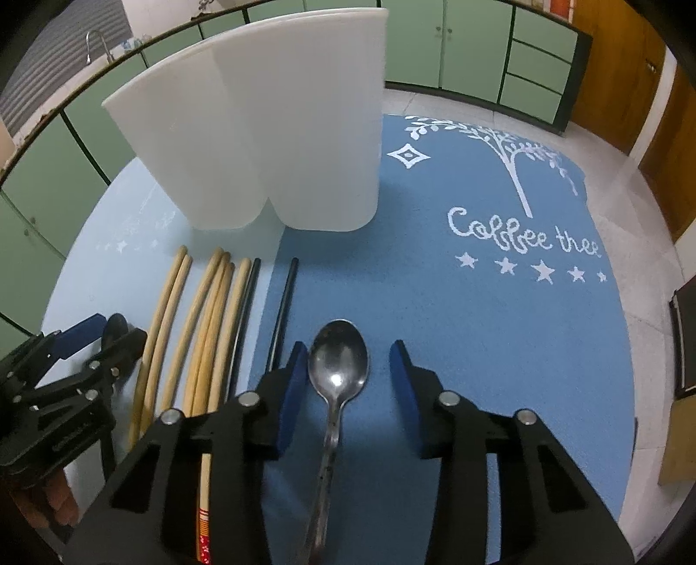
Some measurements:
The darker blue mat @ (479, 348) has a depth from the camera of 0.12 m.
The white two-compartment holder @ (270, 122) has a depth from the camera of 0.09 m.
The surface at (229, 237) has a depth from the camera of 0.17 m.
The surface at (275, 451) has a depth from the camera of 0.06 m.
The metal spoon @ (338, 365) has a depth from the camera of 0.12 m.
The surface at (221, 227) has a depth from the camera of 0.17 m.
